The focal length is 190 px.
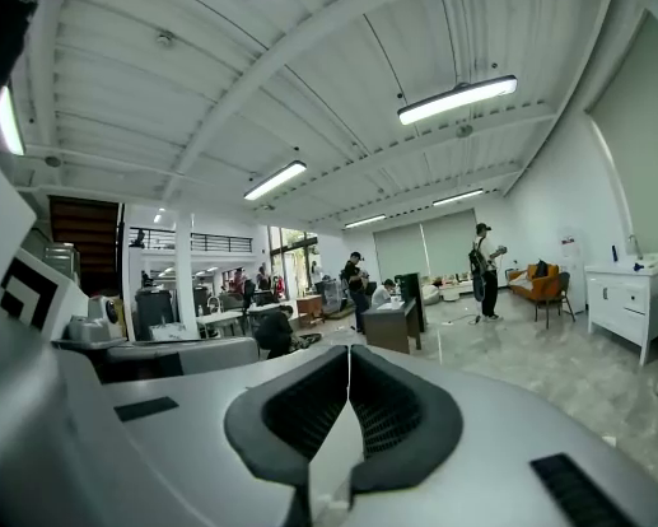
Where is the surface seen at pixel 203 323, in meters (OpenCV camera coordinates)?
(-2.018, 0.977, 2.780)

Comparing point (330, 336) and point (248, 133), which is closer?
point (248, 133)

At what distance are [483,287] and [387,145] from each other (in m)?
2.764

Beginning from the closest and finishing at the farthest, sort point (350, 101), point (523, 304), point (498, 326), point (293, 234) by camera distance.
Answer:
point (350, 101) < point (498, 326) < point (523, 304) < point (293, 234)

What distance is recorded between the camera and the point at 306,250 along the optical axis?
17.222 feet

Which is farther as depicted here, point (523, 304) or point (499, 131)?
point (523, 304)

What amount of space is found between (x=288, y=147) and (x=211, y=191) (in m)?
1.781

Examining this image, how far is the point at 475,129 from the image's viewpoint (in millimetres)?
1687

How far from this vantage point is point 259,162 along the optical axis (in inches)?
98.65

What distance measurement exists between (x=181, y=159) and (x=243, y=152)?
2.651 ft

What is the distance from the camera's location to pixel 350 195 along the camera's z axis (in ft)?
13.289

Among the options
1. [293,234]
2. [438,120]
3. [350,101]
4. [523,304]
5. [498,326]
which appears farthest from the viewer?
[293,234]

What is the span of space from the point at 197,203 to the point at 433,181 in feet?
15.585

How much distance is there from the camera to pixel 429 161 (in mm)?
2777

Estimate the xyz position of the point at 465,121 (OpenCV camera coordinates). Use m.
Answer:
(1.739, -1.841, 1.749)

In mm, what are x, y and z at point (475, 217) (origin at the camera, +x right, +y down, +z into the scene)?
(3957, -1229, 4257)

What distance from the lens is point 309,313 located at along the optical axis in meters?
4.853

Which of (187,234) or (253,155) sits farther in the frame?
(187,234)

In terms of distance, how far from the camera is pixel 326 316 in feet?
17.631

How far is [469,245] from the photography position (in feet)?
14.392

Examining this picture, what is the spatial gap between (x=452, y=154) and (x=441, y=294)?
389.4 centimetres

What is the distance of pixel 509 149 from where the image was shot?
7.228ft

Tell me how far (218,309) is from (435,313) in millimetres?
4532
